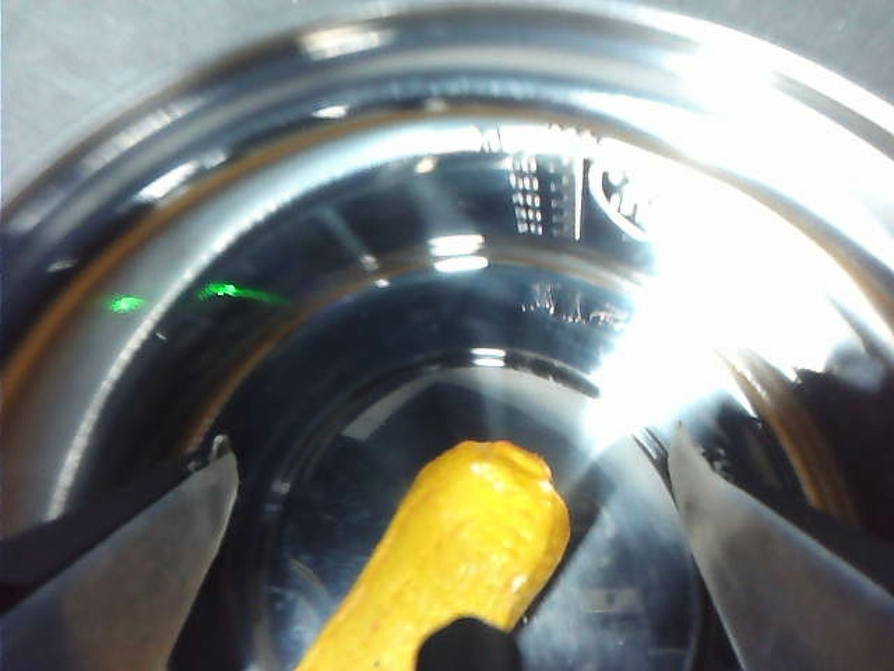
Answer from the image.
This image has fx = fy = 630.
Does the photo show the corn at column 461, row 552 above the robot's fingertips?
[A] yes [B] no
B
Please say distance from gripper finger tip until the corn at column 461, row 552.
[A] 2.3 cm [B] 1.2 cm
A
